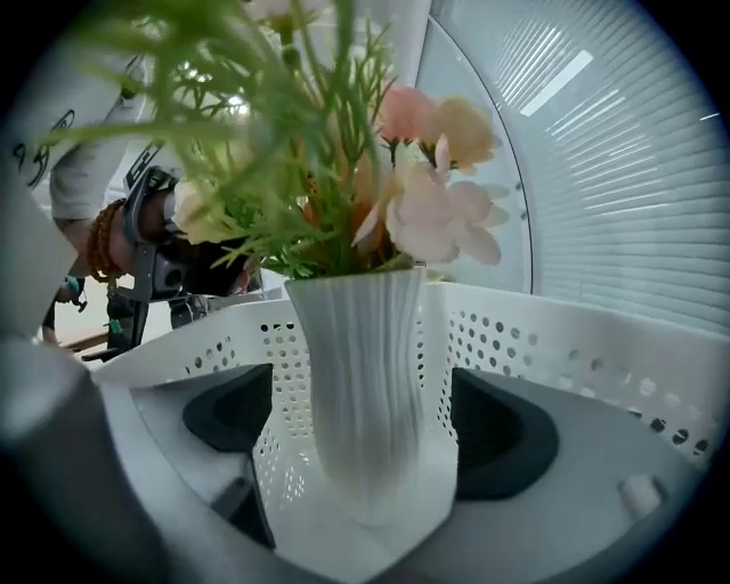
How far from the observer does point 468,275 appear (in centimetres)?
82.7

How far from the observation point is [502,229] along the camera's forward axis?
529 mm

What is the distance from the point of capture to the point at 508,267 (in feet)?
1.733
